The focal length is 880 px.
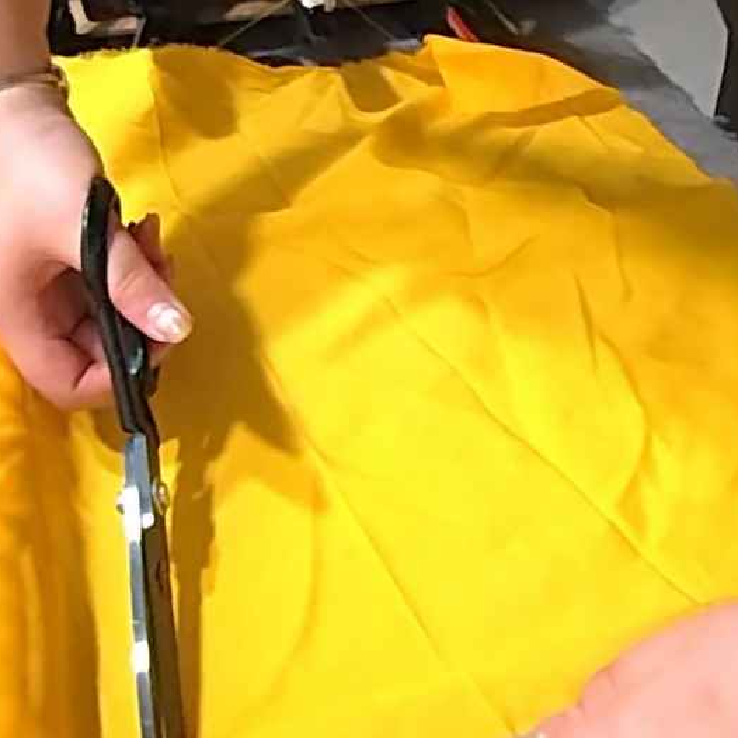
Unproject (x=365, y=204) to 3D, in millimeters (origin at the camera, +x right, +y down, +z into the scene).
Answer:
(-2, -91, 483)

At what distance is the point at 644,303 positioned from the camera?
0.44m

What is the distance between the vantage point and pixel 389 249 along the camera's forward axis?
45.9 centimetres

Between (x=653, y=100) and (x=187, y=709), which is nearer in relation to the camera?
(x=187, y=709)

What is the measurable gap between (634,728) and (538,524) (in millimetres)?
103

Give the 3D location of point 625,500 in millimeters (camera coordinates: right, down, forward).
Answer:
(103, 53, 361)

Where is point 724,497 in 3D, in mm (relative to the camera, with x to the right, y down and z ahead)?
(143, 52, 360)

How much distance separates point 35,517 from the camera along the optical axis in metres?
0.33

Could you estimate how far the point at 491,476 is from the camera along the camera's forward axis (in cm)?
37.1

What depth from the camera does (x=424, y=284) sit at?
1.460ft

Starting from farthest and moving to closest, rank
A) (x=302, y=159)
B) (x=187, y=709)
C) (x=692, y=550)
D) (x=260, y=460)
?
(x=302, y=159), (x=260, y=460), (x=692, y=550), (x=187, y=709)

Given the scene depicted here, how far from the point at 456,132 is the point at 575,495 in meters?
0.27

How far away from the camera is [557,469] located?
37.4 centimetres

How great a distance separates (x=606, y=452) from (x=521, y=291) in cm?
10.4

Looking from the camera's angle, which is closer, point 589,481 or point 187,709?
point 187,709

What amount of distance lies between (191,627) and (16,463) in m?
0.09

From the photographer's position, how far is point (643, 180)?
1.642ft

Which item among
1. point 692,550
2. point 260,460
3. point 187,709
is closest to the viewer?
point 187,709

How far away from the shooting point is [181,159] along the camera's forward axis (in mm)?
537

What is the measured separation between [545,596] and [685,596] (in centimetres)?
5.1

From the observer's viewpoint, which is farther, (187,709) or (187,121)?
(187,121)

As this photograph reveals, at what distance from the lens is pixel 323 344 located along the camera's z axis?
0.43 m

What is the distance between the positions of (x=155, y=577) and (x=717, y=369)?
0.26 metres
